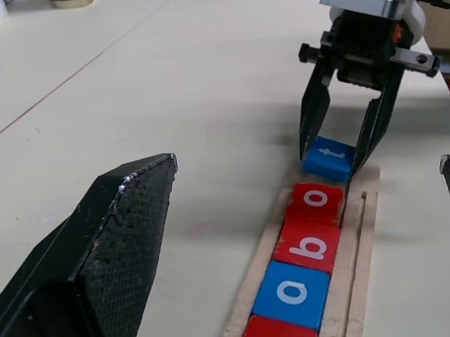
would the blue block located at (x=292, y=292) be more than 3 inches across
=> Nope.
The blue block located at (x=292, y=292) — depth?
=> 7.5 inches.
